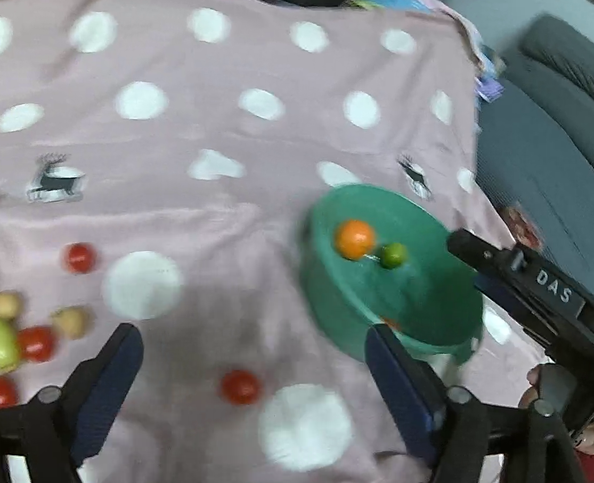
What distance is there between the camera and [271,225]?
324mm

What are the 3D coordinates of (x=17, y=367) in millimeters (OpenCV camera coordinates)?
(-199, 94, 160)

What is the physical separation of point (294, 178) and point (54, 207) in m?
0.305

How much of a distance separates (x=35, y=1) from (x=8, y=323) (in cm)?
49.4

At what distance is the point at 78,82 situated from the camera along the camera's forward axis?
376 millimetres

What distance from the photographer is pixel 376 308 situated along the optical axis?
1.136 feet

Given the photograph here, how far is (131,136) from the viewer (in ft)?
1.236

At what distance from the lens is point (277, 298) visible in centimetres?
27.9

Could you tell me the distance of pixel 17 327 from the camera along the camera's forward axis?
0.602ft

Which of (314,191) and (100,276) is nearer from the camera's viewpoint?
(100,276)

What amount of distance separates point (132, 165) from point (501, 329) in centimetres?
56.6

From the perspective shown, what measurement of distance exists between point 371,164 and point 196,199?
35.7cm

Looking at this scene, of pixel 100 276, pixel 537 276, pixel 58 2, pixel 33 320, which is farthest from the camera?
pixel 58 2

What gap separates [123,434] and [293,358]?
14.3 cm

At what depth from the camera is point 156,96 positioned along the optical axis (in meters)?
0.417

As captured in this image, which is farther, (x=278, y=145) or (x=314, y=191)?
(x=278, y=145)

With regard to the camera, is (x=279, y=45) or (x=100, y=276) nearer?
(x=100, y=276)

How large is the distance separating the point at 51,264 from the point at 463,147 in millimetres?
776

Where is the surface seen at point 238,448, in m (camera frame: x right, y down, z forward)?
(-0.038, 0.150, 0.201)

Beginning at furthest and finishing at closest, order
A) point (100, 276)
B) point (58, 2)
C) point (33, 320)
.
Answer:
1. point (58, 2)
2. point (100, 276)
3. point (33, 320)

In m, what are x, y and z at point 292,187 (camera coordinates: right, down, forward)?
(-0.005, -0.071, 0.429)

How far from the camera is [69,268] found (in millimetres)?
232

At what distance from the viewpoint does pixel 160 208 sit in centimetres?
29.0
